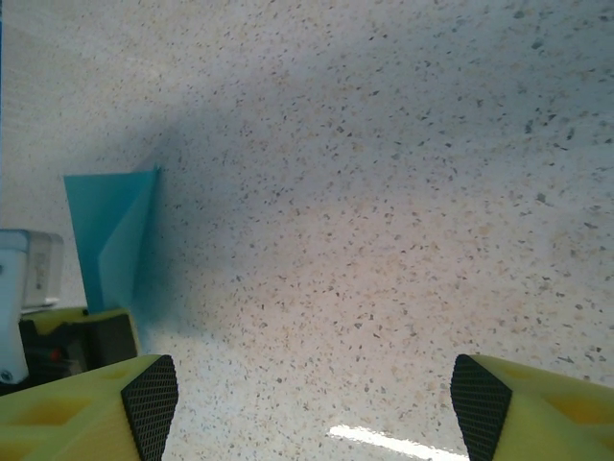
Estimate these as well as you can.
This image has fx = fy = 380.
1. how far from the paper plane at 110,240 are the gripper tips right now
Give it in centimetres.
25.2 cm
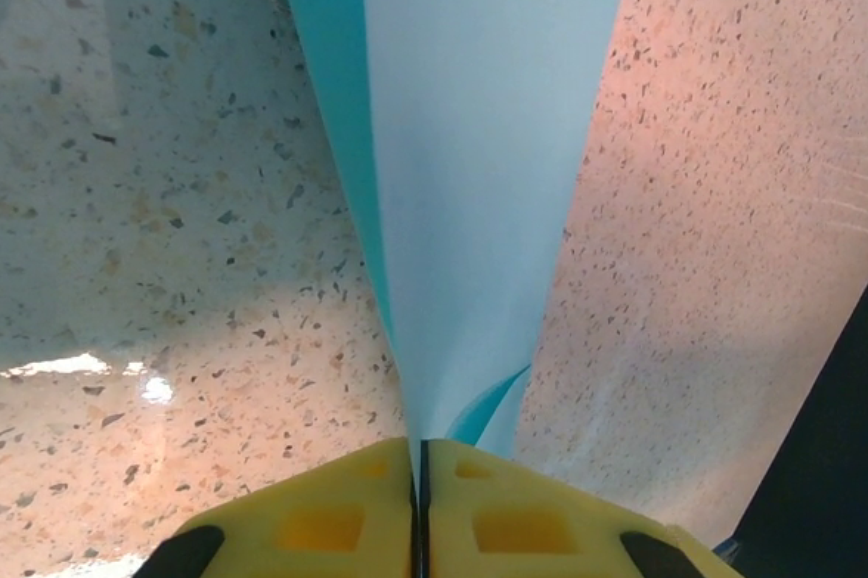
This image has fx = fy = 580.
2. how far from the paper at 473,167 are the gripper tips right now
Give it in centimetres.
6.9 cm
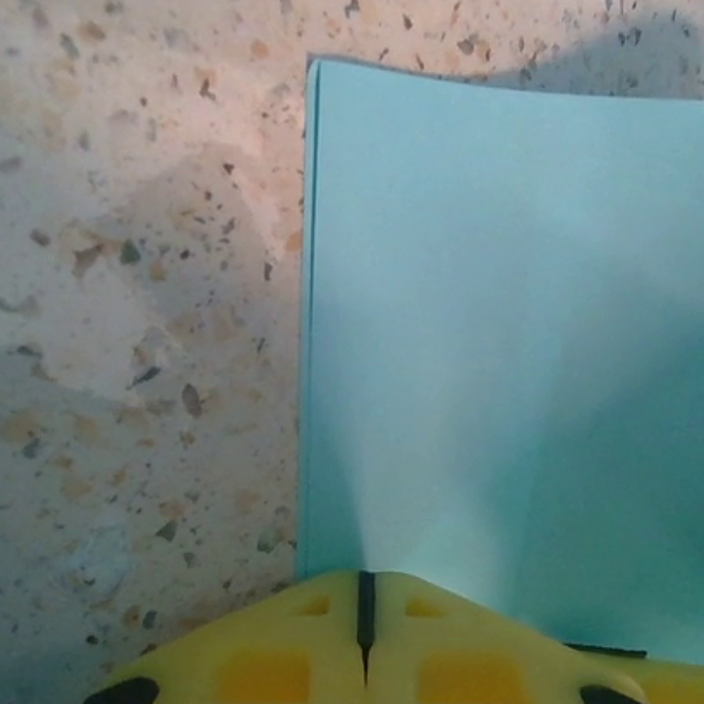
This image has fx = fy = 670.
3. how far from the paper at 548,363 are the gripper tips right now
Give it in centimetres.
4.6 cm
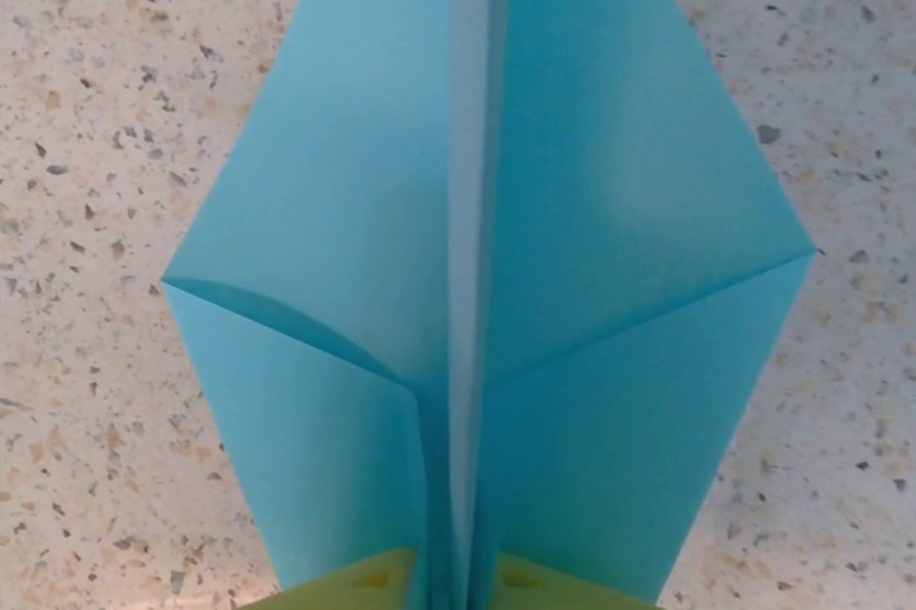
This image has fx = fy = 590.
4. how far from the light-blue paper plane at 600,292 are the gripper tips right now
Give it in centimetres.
5.3 cm
